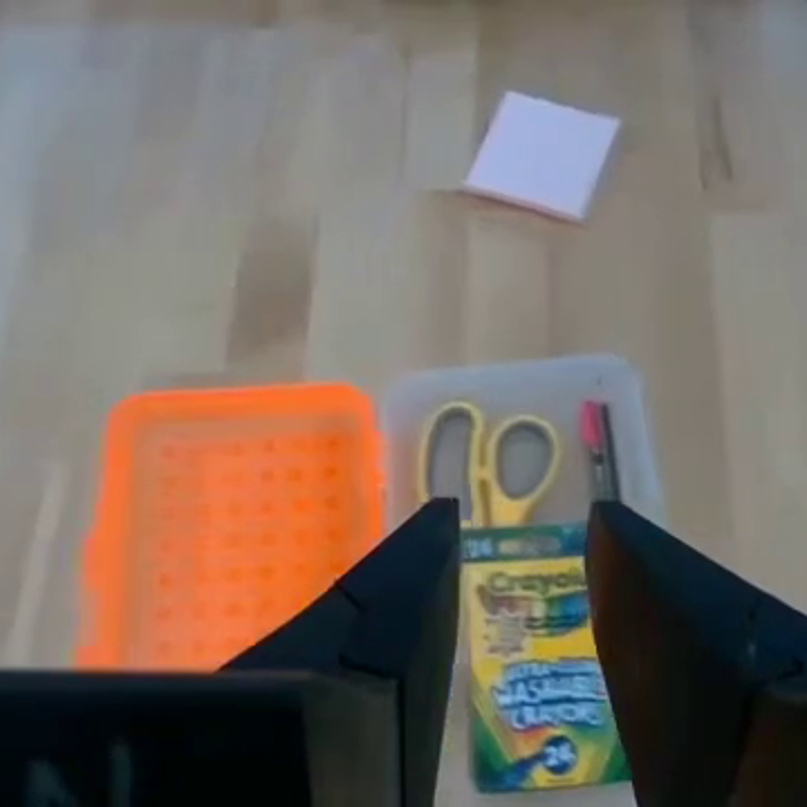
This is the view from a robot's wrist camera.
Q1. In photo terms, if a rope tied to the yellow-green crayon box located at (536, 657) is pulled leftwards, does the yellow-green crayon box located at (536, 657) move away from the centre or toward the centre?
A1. Toward the centre

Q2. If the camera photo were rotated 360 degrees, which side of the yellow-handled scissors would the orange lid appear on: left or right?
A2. Left

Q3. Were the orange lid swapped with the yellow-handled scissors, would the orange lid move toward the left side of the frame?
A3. No

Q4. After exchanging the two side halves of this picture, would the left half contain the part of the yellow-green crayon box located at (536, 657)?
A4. Yes

